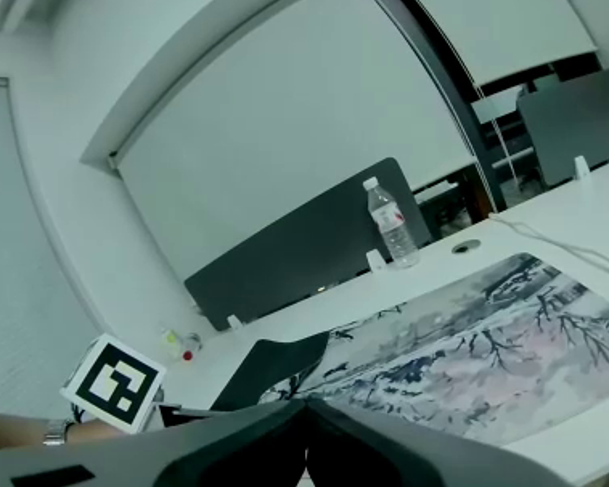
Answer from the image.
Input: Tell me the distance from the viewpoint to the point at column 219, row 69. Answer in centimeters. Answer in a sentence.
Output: The depth of the point at column 219, row 69 is 81.1 cm.
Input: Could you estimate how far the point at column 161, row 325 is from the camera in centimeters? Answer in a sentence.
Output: The estimated depth of the point at column 161, row 325 from the camera is 90.2 cm.
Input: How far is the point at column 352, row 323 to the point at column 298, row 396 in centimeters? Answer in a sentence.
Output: A string stretched from the point at column 352, row 323 to the point at column 298, row 396 would measure 17.9 cm.
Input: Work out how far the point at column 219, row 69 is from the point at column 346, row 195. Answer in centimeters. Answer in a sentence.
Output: The real-world distance between the point at column 219, row 69 and the point at column 346, row 195 is approximately 70.8 cm.
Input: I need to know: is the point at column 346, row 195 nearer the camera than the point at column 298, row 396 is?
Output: no
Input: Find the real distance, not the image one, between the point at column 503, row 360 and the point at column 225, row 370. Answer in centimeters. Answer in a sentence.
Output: The point at column 503, row 360 and the point at column 225, row 370 are 56.4 cm apart.
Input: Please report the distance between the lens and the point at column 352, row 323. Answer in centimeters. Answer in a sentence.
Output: In this image, the depth of the point at column 352, row 323 is roughly 44.4 cm.
